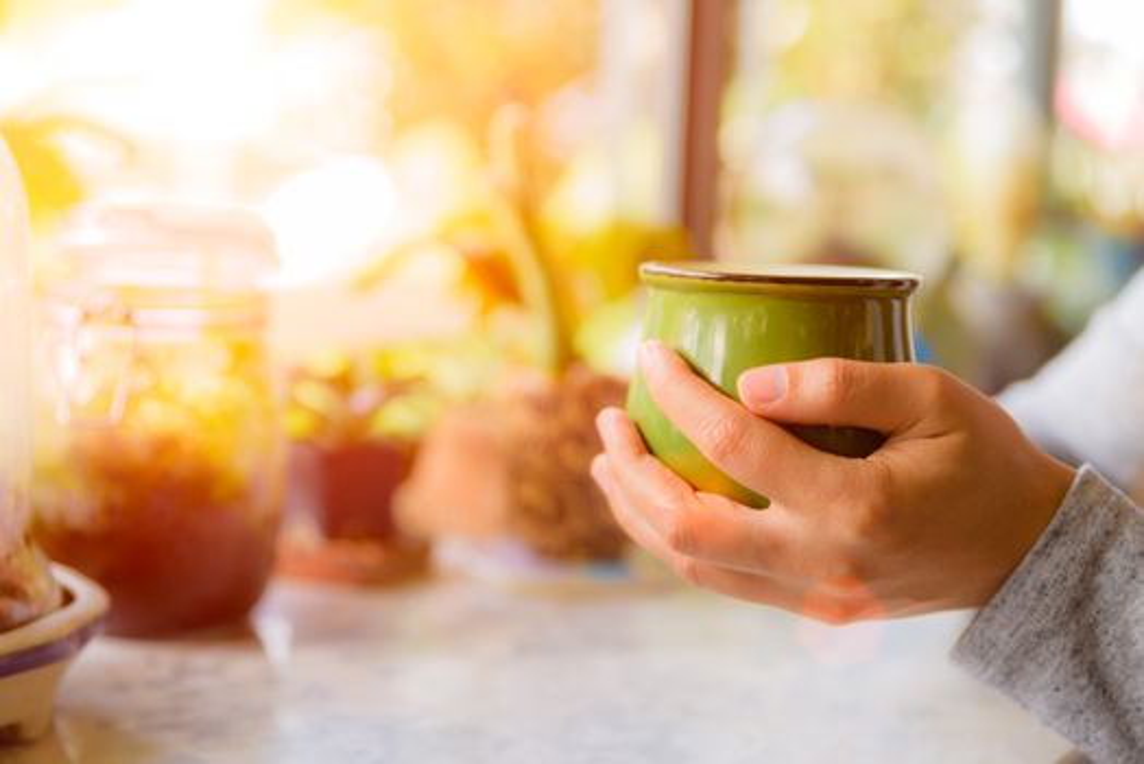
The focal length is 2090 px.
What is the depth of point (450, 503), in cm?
104.1
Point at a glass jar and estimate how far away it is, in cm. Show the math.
Location: (160, 415)
Opposite edges: (151, 210), (169, 629)
Size in pixels = √((169 − 151)² + (629 − 210)²) = 419 px
Real size ≈ 17.1 cm
Depth = focal length × real size ÷ size in pixels = 2090 × 17.1 ÷ 419 = 85.3 cm
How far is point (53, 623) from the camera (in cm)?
72.6
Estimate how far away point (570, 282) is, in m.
1.059
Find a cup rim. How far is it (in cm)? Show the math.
Location: (778, 276)
Opposite edges: (640, 271), (920, 280)
Size in pixels = √((920 − 640)² + (280 − 271)²) = 280 px
Real size ≈ 8.9 cm
Depth = focal length × real size ÷ size in pixels = 2090 × 8.9 ÷ 280 = 66.4 cm
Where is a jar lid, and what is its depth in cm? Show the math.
Location: (167, 247)
Opposite edges: (57, 243), (273, 252)
Size in pixels = √((273 − 57)² + (252 − 243)²) = 216 px
Real size ≈ 8.8 cm
Depth = focal length × real size ÷ size in pixels = 2090 × 8.8 ÷ 216 = 85.1 cm
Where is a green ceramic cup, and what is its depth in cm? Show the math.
Location: (767, 337)
Opposite edges: (632, 385), (920, 282)
Size in pixels = √((920 − 632)² + (385 − 282)²) = 306 px
Real size ≈ 9.7 cm
Depth = focal length × real size ÷ size in pixels = 2090 × 9.7 ÷ 306 = 66.3 cm
